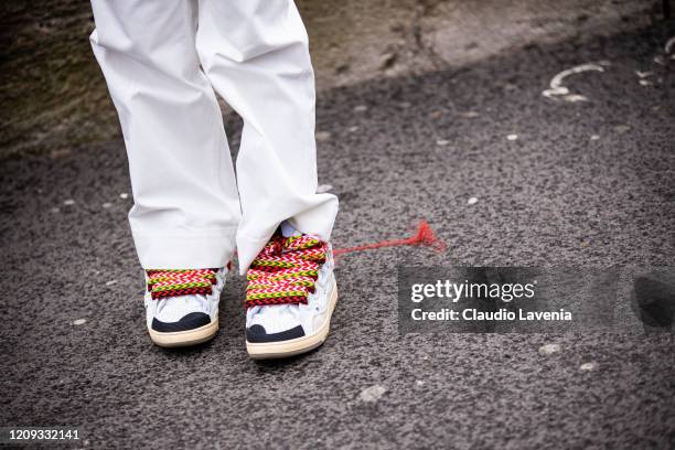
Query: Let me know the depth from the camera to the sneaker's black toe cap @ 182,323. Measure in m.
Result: Approximately 1.7m.
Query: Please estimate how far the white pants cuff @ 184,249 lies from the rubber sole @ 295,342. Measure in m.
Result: Around 0.2m, point to point.
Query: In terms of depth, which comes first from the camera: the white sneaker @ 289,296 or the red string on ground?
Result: Looks like the white sneaker.
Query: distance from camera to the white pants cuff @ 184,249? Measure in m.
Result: 1.7m or so.
